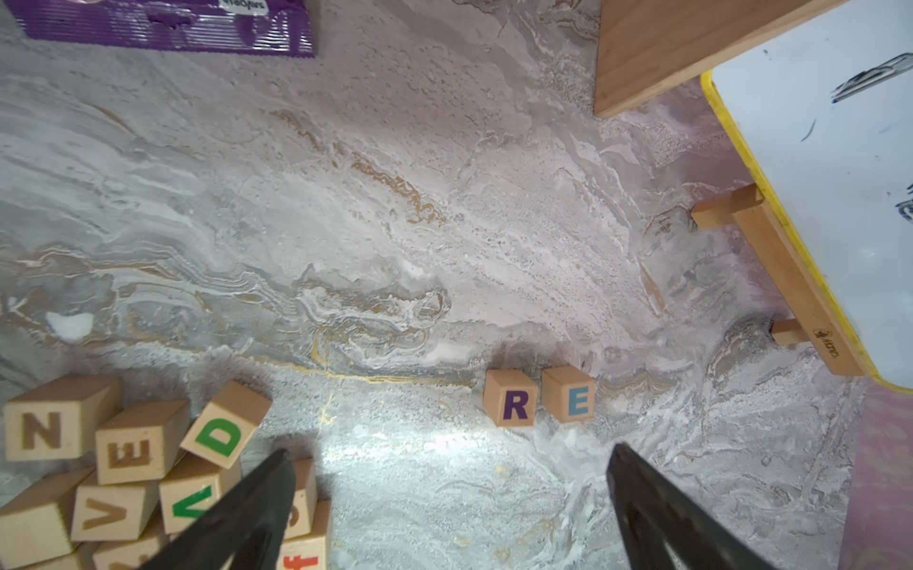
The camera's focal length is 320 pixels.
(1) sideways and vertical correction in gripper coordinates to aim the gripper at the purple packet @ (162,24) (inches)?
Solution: left 6.1 inches, up 4.9 inches
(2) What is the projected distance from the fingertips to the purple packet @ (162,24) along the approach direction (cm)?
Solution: approximately 14.7 centimetres
